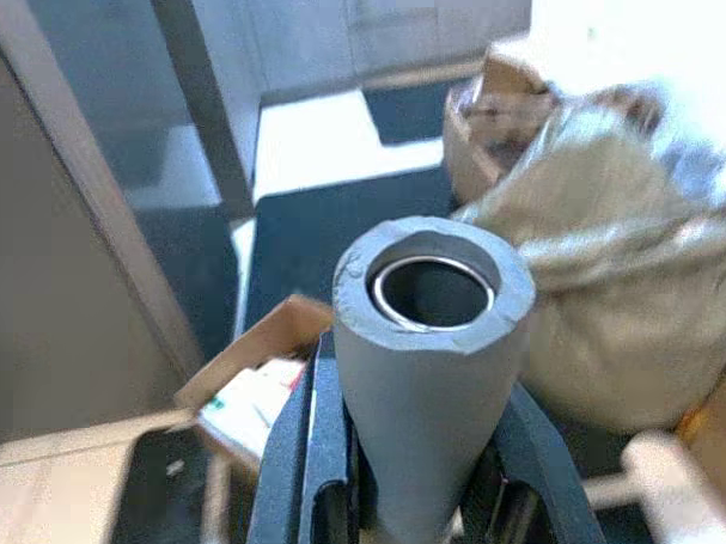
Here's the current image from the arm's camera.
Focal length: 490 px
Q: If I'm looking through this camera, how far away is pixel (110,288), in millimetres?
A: 832 millimetres
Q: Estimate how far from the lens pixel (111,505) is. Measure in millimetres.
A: 909 millimetres
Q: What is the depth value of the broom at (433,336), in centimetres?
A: 5.6 centimetres
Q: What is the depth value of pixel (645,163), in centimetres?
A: 77.5 centimetres
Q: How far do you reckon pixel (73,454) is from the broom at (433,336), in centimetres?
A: 119.8 centimetres
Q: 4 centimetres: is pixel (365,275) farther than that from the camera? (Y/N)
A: Y
